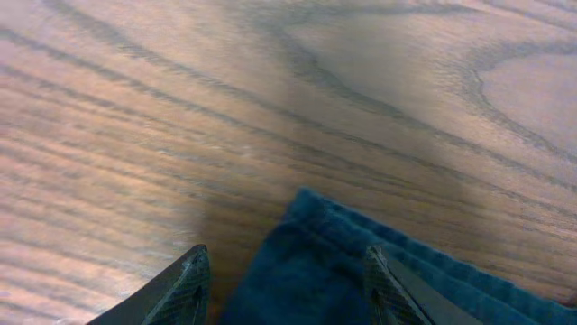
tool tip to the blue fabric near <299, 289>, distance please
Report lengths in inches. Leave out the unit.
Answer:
0.6
